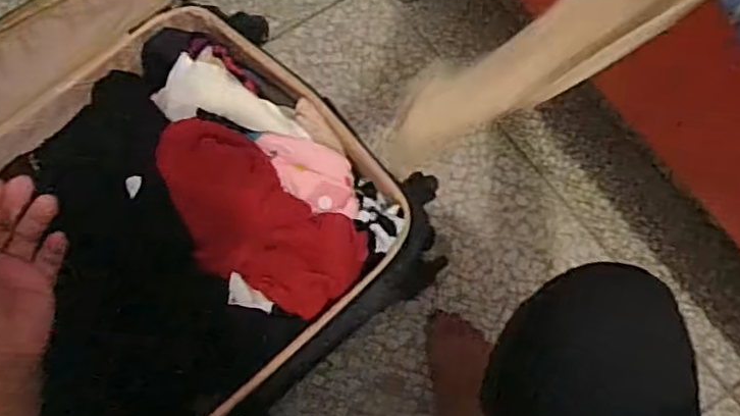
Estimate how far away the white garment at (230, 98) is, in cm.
77.2
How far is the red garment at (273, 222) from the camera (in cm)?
73.6
